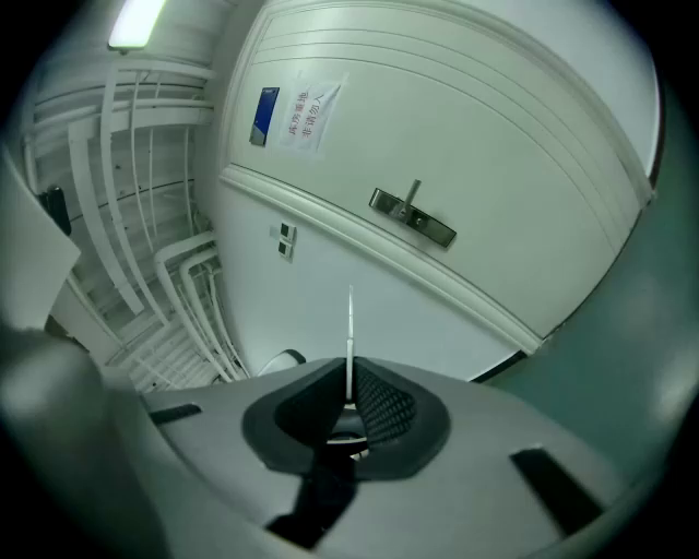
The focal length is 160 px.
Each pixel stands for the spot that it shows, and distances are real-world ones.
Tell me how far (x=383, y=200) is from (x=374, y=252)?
0.199m

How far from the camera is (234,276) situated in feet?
3.837

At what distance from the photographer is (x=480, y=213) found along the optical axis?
0.446 metres

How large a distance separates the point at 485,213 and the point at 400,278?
40.0 cm

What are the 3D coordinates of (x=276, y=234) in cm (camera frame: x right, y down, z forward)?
(-38.4, -22.4, 79.8)

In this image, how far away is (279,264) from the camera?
0.896 metres

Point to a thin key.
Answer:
(351, 326)

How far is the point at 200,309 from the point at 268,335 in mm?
676

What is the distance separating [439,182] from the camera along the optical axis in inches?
17.87

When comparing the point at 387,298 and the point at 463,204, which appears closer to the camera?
the point at 463,204

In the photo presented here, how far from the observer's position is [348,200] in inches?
23.32

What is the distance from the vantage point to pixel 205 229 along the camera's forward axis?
3.229 feet

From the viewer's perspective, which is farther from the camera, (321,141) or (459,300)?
(459,300)

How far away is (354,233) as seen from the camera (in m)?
0.631

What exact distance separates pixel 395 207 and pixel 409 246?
0.496ft

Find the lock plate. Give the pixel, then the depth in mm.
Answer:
(411, 217), 536 mm

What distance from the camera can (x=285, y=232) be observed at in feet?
2.494

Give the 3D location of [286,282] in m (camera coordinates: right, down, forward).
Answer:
(-0.382, 0.030, 0.940)

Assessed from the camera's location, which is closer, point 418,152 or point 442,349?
point 418,152
